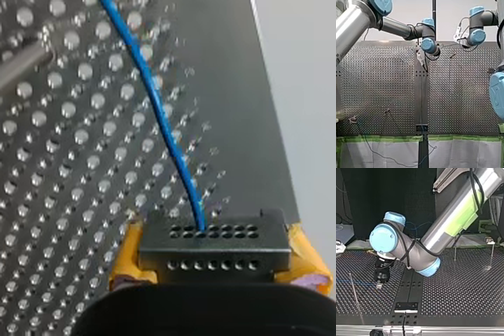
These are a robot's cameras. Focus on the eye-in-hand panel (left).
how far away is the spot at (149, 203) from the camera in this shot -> It's roughly 31.6 cm from the lens.
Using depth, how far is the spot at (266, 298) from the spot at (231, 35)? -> Roughly 21.1 cm in a straight line.
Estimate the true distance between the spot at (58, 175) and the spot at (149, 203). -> About 6.7 cm, straight-line.
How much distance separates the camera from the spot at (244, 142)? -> Looks like 29.8 cm.
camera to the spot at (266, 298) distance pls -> That's 8.9 cm.
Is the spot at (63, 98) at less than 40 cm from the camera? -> yep
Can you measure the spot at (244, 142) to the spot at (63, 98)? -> About 12.5 cm apart.
